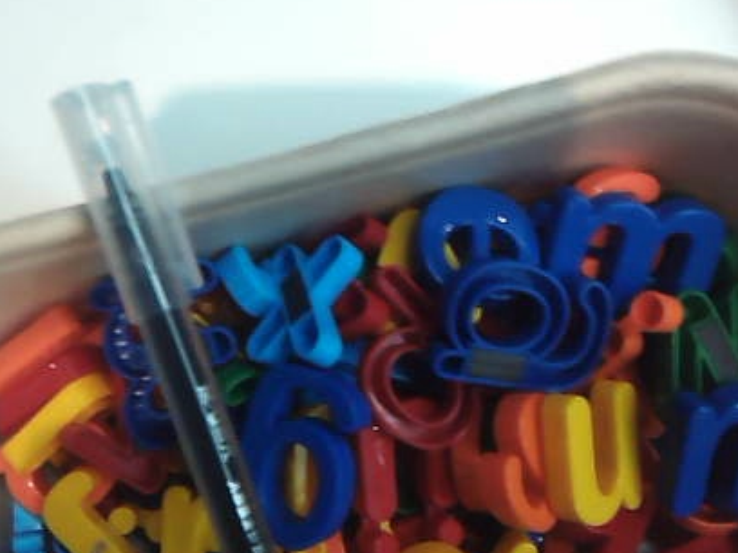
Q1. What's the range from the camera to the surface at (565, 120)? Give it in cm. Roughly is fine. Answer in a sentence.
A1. Relative to the camera, the surface at (565, 120) sits at a depth of 14 centimetres.

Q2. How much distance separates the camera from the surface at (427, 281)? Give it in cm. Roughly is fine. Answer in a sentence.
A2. From where the picture was taken, the surface at (427, 281) is about 15 centimetres away.

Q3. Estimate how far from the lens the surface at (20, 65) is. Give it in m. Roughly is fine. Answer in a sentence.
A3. From the viewpoint of this photo, the surface at (20, 65) is 0.18 metres away.

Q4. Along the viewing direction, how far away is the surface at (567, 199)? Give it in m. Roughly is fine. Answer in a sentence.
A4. The surface at (567, 199) lies at roughly 0.15 metres from the camera.

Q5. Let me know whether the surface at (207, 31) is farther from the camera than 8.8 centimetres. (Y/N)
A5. Y.

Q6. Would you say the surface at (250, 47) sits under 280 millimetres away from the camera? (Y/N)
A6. Y.

